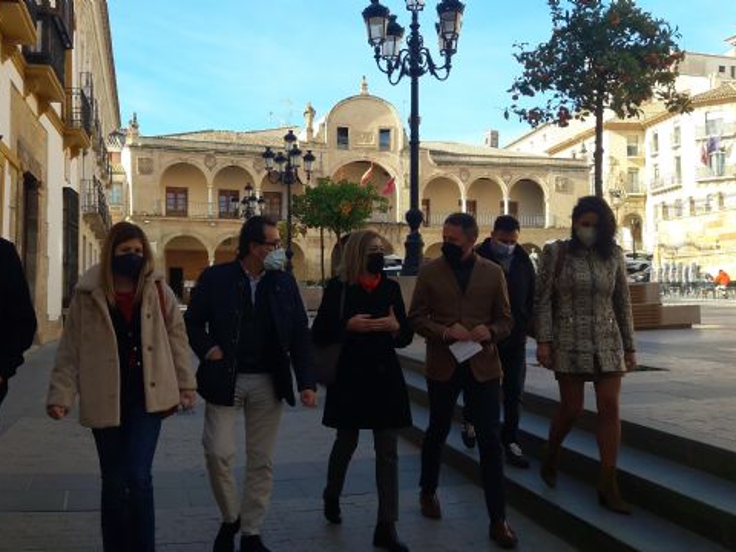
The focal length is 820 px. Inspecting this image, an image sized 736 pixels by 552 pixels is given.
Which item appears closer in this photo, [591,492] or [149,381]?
[149,381]

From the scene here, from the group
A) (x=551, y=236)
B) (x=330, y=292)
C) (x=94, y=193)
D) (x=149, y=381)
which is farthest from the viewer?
(x=551, y=236)

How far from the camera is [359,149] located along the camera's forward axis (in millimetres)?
50757

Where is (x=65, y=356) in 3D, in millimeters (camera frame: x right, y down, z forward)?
(-1369, 364, 3644)

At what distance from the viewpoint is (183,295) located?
43708 millimetres

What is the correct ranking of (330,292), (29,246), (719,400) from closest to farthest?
(330,292) < (719,400) < (29,246)

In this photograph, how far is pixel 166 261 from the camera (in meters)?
47.7

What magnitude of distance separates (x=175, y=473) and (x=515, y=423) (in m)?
2.54

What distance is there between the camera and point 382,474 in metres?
4.44

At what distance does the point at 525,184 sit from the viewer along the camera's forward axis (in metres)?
55.7

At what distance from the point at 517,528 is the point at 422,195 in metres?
48.5

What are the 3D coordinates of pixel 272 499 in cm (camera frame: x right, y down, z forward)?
(-64, 148, 543)

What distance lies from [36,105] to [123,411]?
12.3m

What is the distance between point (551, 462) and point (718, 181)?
189 ft

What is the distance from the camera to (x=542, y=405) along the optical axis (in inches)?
263

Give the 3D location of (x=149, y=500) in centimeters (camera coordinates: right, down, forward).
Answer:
(-98, 101, 363)

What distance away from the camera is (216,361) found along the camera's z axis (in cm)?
420

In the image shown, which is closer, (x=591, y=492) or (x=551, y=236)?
(x=591, y=492)

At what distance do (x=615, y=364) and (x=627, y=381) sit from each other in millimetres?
3356

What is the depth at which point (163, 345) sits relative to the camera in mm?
3669

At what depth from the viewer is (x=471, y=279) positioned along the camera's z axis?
15.9 ft

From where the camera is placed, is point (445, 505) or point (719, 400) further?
point (719, 400)

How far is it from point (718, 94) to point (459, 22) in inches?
1967
